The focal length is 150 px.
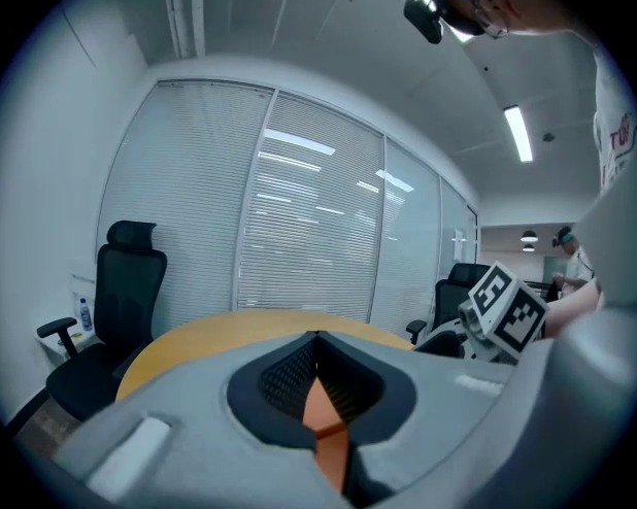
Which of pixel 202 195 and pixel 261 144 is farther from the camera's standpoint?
pixel 261 144

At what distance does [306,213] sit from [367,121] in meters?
1.186

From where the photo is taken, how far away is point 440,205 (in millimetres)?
1744

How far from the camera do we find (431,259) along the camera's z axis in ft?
5.489

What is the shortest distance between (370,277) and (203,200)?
53.86 inches

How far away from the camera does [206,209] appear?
32.33 inches

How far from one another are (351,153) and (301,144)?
451 millimetres

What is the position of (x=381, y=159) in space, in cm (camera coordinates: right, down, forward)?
(61.6, -93.6, 131.9)

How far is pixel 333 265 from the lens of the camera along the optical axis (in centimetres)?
115.3

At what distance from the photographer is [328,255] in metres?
1.133

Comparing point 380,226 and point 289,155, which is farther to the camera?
point 380,226

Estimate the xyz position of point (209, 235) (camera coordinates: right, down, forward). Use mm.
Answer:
(-663, -117, 837)

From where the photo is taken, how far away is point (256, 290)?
3.103ft

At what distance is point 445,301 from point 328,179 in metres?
1.306

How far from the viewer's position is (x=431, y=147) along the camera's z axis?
1701mm

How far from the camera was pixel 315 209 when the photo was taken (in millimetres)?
1083

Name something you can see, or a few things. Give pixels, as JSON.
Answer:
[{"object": "container", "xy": [324, 408]}]
